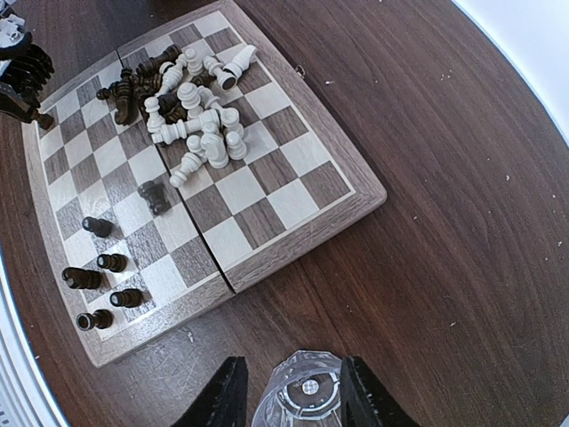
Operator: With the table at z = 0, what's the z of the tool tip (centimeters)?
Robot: The drop is 14.7 cm.
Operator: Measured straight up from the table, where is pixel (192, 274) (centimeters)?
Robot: Its height is 2.6 cm.
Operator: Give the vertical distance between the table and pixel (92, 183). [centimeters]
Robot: It's 2.5 cm up.
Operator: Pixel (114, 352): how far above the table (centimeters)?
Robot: It's 2.5 cm up.
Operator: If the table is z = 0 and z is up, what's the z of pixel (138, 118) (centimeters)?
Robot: Its height is 2.6 cm.
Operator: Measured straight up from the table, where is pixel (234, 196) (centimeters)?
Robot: It's 2.6 cm up.
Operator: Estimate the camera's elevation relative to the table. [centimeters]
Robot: It's 24.9 cm up.
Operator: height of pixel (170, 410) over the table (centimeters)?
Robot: It's 0.0 cm up.
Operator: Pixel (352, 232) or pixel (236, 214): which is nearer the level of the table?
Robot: Pixel (352, 232) is lower.
